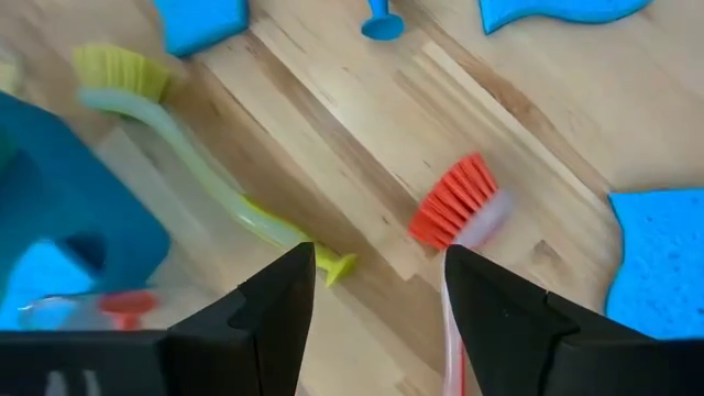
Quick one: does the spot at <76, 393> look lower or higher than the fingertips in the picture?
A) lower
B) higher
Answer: A
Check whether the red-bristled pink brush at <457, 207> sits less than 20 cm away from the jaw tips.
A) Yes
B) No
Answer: A
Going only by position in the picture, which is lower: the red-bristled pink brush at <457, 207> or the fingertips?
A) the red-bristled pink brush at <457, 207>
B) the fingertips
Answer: B
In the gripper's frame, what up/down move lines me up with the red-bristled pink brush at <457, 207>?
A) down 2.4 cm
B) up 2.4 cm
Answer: A
